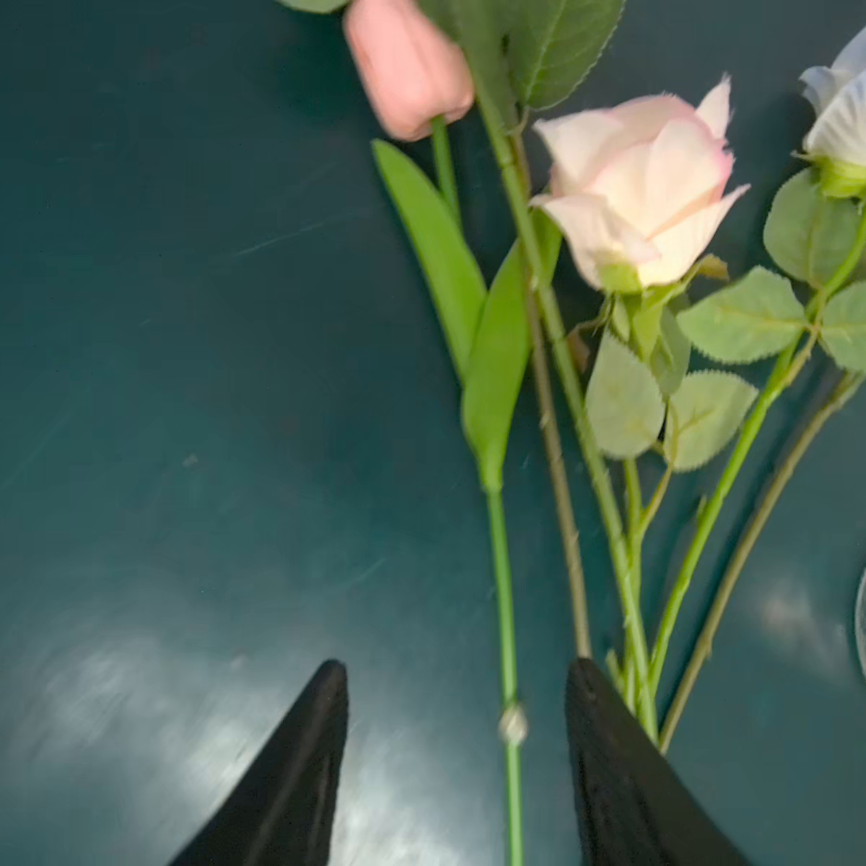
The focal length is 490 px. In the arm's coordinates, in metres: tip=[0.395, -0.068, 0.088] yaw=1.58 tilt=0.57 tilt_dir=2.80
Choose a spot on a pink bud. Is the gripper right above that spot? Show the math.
Pink bud: pixel (411, 64)
Where the gripper would land: (408, 589)
Offset right in the picture ≈ -0.003 m
Offset up in the picture ≈ 0.157 m
Picture right, in the arm's axes = (cos(yaw), sin(yaw)) = (cos(1.58), sin(1.58)) = (-0.009, 1.000)
Picture up, in the arm's axes = (-sin(yaw), cos(yaw)) = (-1.000, -0.009)
Move = offset right × picture right + offset up × picture up = -0.003 × (-0.009, 1.000) + 0.157 × (-1.000, -0.009) = (-0.157, -0.004) m
New position = tip + move = (0.395, -0.068) + (-0.157, -0.004) = (0.238, -0.072) m
Length of the move = √((-0.157)² + (-0.004)²) = 0.157 m
Lined up (within 0.02 m)? 0.157 ≥ 0.02, so no
